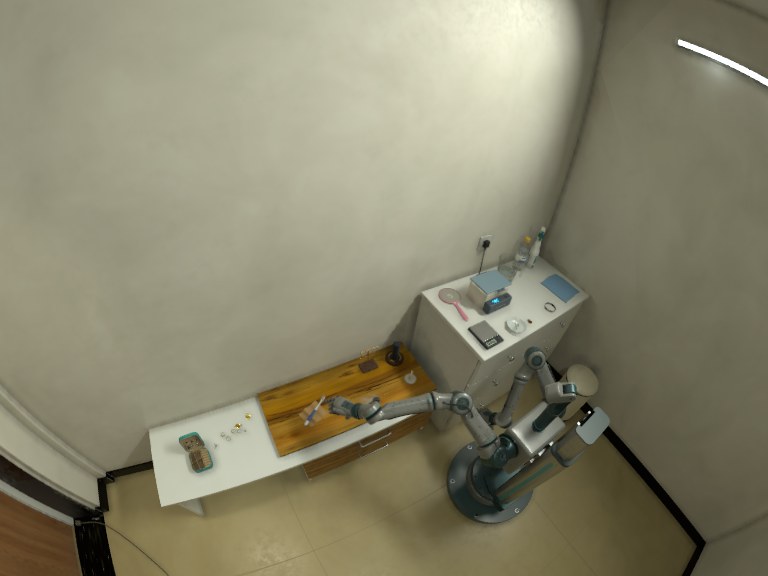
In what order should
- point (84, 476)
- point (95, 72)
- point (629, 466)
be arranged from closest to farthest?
point (95, 72)
point (84, 476)
point (629, 466)

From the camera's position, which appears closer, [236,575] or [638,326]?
[236,575]

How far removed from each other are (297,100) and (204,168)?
12.57 inches

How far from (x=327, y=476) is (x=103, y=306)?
1.39m

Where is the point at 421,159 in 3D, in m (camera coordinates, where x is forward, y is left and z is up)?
(1.105, -0.137, 0.470)

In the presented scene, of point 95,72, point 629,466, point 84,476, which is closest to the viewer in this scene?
point 95,72

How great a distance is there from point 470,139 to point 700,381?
179.7 cm

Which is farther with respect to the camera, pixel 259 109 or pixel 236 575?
pixel 236 575

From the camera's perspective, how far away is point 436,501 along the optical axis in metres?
1.48

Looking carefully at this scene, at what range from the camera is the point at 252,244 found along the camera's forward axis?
3.201 ft

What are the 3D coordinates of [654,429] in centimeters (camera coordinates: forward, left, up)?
(139.5, -173.4, -90.7)

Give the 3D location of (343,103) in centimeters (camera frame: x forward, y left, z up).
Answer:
(83.6, 12.0, 54.6)

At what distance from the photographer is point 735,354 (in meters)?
0.90

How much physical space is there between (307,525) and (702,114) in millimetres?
2835

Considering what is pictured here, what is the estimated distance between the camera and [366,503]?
144.9cm

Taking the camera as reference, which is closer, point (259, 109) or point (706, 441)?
point (259, 109)

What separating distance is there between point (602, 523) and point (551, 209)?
6.701ft

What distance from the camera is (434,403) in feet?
3.74

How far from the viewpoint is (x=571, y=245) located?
1.78 metres

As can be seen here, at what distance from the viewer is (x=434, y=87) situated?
0.94 metres

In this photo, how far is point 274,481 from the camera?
1481 millimetres

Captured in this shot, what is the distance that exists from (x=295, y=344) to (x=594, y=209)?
178.3 centimetres

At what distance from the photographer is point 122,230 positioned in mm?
699
